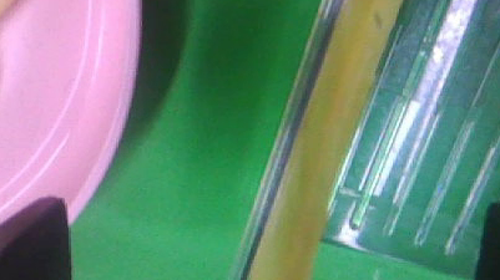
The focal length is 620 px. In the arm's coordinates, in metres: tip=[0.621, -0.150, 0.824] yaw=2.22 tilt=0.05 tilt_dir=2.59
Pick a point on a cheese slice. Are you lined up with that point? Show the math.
Cheese slice: pixel (317, 184)
Spot straight below the gripper: (279, 248)
Error right in the picture ≈ 0.007 m
Error up in the picture ≈ 0.015 m
Picture right, in the arm's axes = (cos(yaw), sin(yaw)) = (cos(2.22), sin(2.22)) = (-0.605, 0.797)
Picture up, in the arm's axes = (-sin(yaw), cos(yaw)) = (-0.797, -0.605)
Move = error right · picture right + error up · picture up = 0.007 · (-0.605, 0.797) + 0.015 · (-0.797, -0.605) = (-0.016, -0.003) m
New position = tip + move = (0.621, -0.150) + (-0.016, -0.003) = (0.605, -0.153) m
Length of the move = √((-0.016)² + (-0.003)²) = 0.016 m
Lined up (within 0.02 m)? 0.016 < 0.02, so yes
